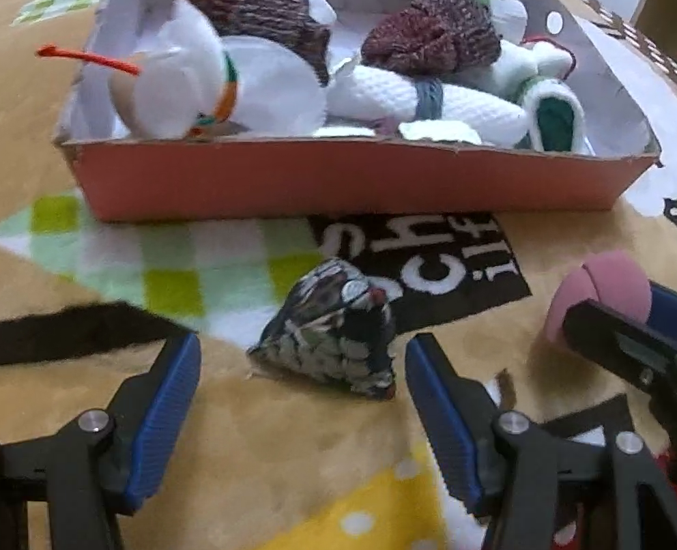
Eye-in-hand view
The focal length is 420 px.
Pixel (481, 293) is how far from the camera? Give it in cm. Roughly is fine. Return JSON.
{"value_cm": 17}

Pixel (460, 200) is how far from the camera? Give it in cm. Roughly is fine. Return JSON.
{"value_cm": 17}

Pixel (242, 142) is how far from the camera? Give it in cm. Roughly is fine. Return JSON.
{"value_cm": 12}

Pixel (473, 316) is how far from the camera? Give it in cm. Roughly is fine. Return JSON.
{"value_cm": 17}

Pixel (370, 251) is how far from the camera? Give it in cm. Roughly is fine. Return JSON.
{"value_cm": 17}

Pixel (315, 181) is how far from the camera? Give it in cm. Roughly is fine. Return JSON.
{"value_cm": 14}

Depth to pixel (468, 239), please. Give it in cm. Roughly is fine. Return JSON.
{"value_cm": 18}

